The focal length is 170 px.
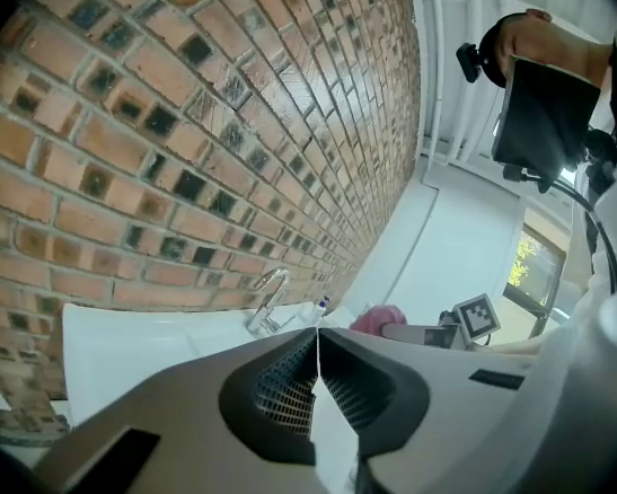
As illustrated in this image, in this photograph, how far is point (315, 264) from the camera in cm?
81.6

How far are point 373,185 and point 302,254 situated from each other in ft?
1.96

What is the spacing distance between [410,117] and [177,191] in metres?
1.35

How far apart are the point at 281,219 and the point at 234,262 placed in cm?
17.6

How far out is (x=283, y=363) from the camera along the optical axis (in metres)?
0.07

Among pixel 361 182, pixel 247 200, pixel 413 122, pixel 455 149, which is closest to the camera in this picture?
pixel 247 200

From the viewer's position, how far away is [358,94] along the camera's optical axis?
0.43m

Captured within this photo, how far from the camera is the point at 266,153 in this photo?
341 millimetres

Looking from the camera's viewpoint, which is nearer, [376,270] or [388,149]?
[388,149]

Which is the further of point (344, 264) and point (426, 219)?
point (426, 219)

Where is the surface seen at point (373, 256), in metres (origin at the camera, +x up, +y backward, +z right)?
(-0.105, -1.731, 0.698)

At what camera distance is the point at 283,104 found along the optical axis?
0.30 metres

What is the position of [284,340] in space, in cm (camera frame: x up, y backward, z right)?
(-5.5, -9.3, -1.4)

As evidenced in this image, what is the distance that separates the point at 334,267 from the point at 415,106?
4.227 ft

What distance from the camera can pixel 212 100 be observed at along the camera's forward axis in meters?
0.21

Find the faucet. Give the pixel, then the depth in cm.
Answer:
[263,316], 52.7 cm

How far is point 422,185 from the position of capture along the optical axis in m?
1.64

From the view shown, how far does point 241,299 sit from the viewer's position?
1.714 ft
